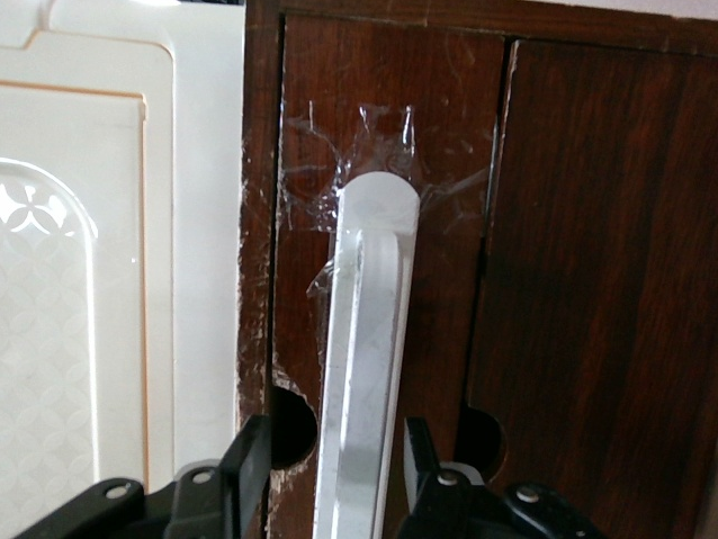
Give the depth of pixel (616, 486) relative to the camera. 19.2 centimetres
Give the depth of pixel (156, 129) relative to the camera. 17.0 centimetres
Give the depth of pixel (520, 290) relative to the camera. 17.3 centimetres
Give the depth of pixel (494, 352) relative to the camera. 17.8 centimetres
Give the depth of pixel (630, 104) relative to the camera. 15.9 centimetres
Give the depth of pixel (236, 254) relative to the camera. 18.0 centimetres
